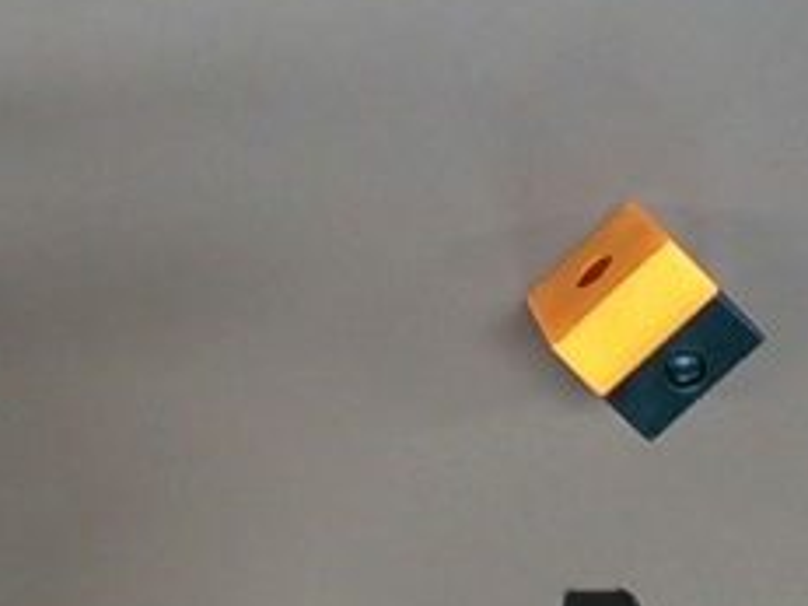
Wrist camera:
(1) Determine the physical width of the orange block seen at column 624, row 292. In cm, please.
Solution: 7.1
